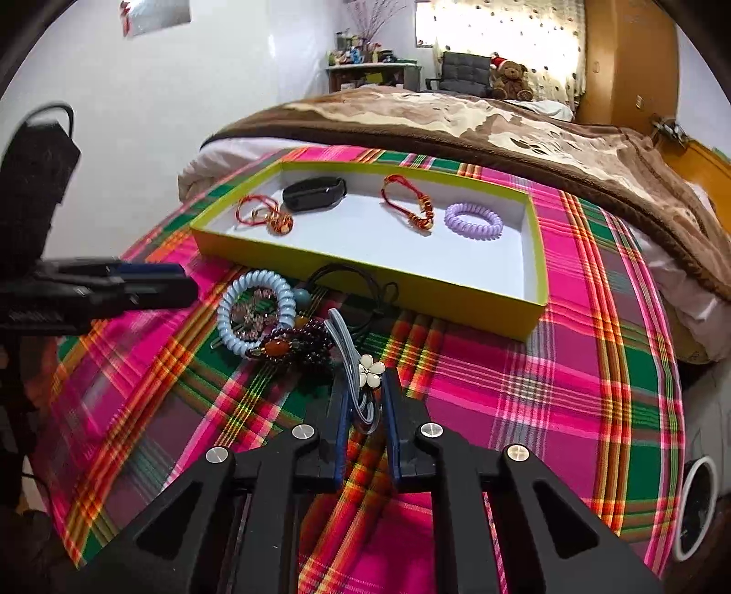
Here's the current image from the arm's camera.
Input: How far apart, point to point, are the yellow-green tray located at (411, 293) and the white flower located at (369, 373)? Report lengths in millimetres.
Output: 58
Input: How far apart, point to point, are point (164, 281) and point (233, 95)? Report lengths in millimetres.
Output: 1819
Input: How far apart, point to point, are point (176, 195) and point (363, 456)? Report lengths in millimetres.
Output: 1627
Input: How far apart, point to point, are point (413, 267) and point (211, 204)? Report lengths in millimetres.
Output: 273
